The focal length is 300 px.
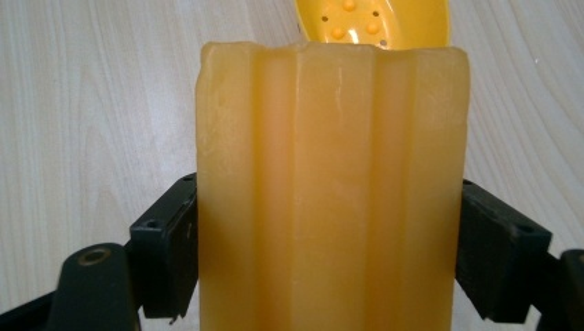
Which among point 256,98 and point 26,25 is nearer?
point 256,98

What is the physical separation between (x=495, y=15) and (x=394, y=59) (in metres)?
0.204

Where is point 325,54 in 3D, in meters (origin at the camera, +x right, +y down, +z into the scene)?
(0.008, -0.025, 0.068)

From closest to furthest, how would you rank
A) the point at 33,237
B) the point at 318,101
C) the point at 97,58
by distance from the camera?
the point at 318,101, the point at 33,237, the point at 97,58

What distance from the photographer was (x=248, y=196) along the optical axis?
0.241ft

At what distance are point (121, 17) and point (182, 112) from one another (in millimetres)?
88

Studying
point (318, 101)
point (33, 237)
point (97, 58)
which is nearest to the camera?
point (318, 101)

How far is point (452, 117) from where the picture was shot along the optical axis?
72 mm

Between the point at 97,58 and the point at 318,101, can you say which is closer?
the point at 318,101

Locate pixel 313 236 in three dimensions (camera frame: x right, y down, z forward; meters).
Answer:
(0.005, 0.017, 0.072)

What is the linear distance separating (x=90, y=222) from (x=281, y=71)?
0.571 feet

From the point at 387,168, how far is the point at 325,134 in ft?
0.057

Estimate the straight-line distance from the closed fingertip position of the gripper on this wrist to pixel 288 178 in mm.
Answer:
42

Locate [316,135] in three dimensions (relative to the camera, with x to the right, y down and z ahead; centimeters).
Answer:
(0.6, -0.7, 6.9)

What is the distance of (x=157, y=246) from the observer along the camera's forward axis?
6.4 centimetres

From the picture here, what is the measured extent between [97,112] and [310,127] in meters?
0.187

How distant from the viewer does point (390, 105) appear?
0.071 metres

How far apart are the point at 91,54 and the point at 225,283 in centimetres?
20.8

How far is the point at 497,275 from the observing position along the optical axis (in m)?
0.067

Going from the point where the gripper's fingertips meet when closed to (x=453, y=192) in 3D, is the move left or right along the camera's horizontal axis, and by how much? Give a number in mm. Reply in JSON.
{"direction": "right", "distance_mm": 32}

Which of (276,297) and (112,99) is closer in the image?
(276,297)

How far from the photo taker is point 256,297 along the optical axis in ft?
0.249

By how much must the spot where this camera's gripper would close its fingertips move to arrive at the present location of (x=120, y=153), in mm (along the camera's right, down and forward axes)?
(-118, -14, 79)

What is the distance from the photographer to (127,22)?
212 mm

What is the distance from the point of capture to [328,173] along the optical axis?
0.070 metres

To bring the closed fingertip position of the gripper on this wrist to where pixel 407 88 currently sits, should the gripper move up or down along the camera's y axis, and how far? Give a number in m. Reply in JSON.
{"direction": "up", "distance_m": 0.025}

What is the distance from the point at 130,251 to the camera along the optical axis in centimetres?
6.5
